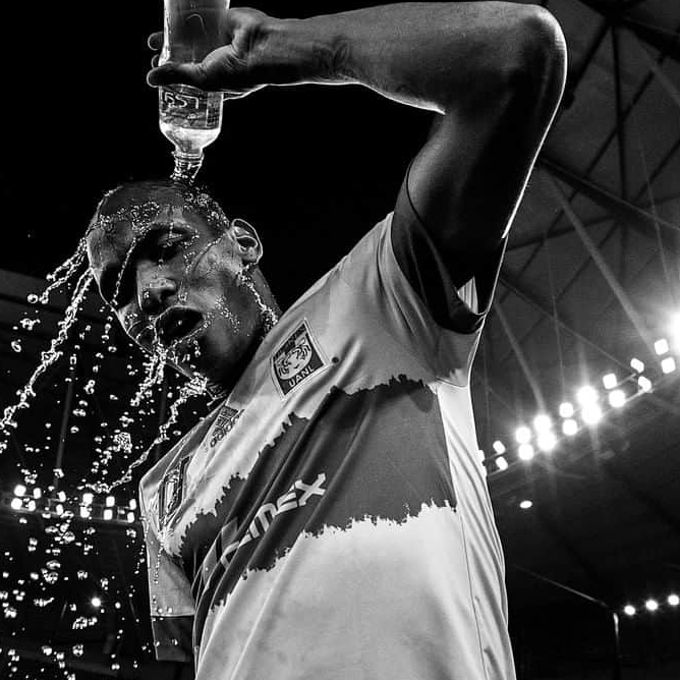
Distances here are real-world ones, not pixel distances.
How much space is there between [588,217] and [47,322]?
10.0 m

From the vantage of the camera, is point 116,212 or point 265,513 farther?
point 116,212

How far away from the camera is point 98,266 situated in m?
1.54

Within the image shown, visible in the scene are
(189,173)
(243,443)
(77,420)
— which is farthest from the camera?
(77,420)

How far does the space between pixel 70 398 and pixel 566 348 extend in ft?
31.7

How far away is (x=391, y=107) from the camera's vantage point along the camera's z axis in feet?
35.0

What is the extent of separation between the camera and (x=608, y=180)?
14.0 meters

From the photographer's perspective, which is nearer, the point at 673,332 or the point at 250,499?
the point at 250,499

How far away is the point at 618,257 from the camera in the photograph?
15.0 metres

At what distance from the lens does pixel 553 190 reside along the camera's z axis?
14.0 meters

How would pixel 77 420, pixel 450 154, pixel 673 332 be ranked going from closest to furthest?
1. pixel 450 154
2. pixel 673 332
3. pixel 77 420

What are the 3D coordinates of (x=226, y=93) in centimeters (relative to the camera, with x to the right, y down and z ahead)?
(-15, -33, 119)

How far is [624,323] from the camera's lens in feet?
51.7

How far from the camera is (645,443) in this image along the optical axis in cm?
1565

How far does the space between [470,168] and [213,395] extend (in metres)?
0.70

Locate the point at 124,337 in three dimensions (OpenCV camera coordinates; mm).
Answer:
(-4152, -49, 17272)

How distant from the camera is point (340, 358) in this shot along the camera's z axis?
117 cm

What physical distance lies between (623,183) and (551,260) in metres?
2.08

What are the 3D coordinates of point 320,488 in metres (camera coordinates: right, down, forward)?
(-0.02, 0.18, 1.07)

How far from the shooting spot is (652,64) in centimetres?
1137

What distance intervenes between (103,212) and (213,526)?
627 millimetres

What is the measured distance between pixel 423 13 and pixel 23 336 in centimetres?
1786

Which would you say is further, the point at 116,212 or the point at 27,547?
the point at 27,547
